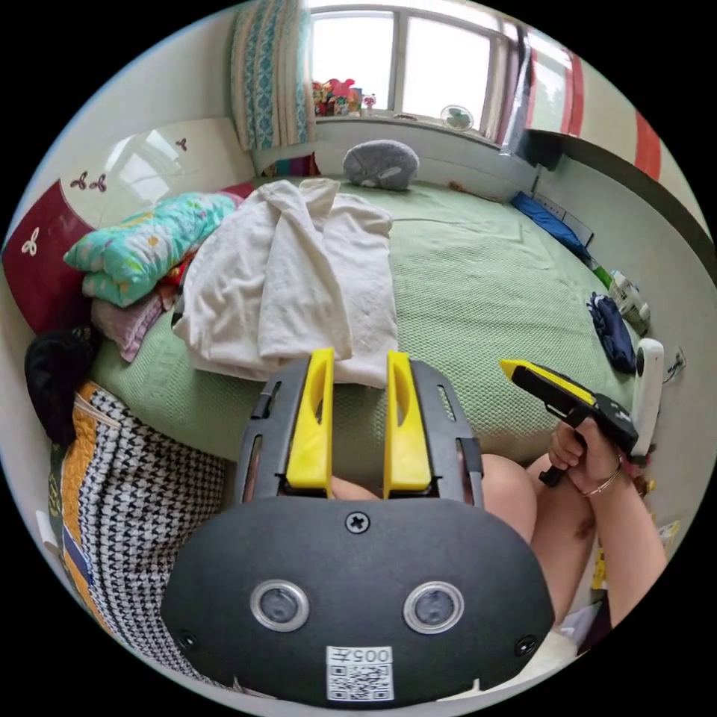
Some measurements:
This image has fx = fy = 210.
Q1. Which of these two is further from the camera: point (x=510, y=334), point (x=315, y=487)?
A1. point (x=510, y=334)

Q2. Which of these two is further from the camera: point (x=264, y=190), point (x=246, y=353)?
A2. point (x=264, y=190)

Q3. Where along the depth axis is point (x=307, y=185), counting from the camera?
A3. around 323 millimeters

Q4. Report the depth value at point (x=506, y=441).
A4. around 316 millimeters

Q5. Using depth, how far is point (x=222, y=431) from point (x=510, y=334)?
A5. around 626 millimeters

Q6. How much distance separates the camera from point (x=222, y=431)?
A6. around 326 millimeters

